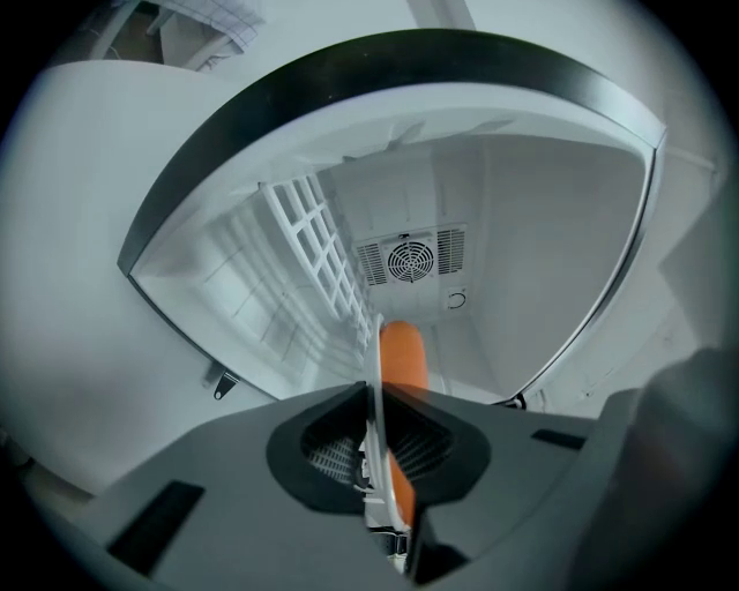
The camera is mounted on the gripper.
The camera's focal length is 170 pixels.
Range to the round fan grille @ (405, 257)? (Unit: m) ~0.296 m
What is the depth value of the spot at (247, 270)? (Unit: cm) ~24.3 cm
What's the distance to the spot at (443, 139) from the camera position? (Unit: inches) ~6.6 in
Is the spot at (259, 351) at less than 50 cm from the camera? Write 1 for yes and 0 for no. 1
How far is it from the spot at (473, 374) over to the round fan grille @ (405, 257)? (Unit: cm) ~25.3 cm
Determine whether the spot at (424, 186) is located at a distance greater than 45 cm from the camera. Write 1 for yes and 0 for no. 0
